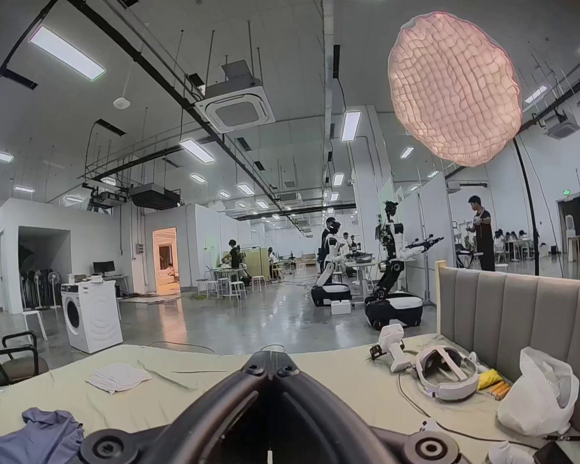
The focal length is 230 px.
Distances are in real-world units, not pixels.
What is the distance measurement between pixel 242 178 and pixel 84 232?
5.852 meters

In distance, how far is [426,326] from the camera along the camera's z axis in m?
2.340

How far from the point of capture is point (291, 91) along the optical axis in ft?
18.194

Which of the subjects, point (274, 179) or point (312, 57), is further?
point (274, 179)

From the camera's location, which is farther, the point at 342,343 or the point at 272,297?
the point at 272,297

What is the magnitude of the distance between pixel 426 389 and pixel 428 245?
2.206 metres

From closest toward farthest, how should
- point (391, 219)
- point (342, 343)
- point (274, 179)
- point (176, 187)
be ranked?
point (342, 343), point (391, 219), point (176, 187), point (274, 179)

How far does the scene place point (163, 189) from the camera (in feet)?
21.645

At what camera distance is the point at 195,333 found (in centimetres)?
294.6

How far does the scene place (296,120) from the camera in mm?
6851

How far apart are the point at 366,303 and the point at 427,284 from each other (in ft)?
4.141

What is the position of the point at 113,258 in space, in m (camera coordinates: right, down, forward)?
(-6.088, 0.793, 6.504)

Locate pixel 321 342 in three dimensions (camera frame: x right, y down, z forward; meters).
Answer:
(0.365, 1.211, 2.388)

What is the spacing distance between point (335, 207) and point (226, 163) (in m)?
4.135

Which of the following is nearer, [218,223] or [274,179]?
[218,223]

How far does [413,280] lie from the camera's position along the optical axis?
3830mm

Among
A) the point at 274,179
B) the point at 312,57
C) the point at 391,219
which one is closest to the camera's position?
the point at 391,219

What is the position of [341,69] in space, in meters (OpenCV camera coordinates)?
(1.295, -3.961, 4.762)

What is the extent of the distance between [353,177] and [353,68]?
299.5 cm

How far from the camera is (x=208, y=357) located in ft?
3.471

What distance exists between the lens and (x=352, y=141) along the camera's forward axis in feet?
21.349

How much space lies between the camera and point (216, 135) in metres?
4.635

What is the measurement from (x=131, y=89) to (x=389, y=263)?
254.97 inches
